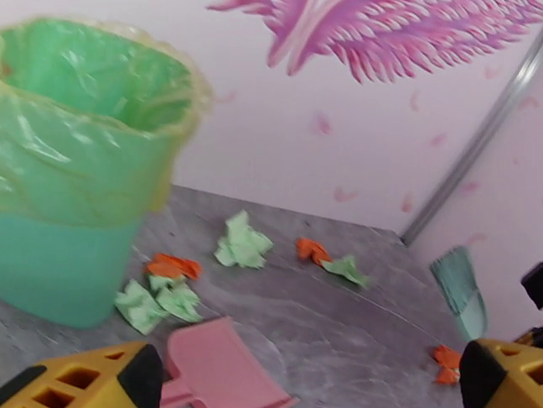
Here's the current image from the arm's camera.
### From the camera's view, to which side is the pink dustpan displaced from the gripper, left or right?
left

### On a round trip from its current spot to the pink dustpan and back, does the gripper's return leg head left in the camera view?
no

